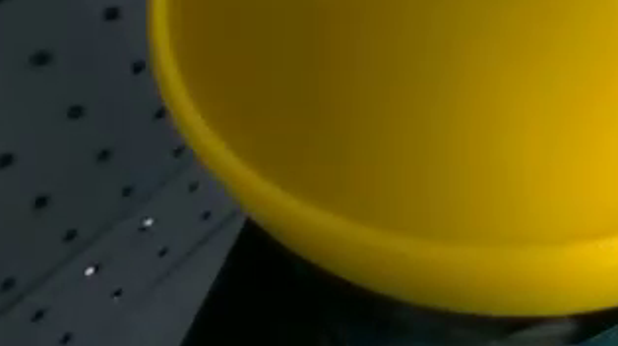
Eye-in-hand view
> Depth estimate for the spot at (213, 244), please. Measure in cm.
31.3 cm
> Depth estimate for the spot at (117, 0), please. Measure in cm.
22.4 cm
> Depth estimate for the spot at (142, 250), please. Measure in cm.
29.2 cm
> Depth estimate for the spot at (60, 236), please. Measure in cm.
25.9 cm
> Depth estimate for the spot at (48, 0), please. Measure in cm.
20.9 cm
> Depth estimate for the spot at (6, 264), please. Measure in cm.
24.9 cm
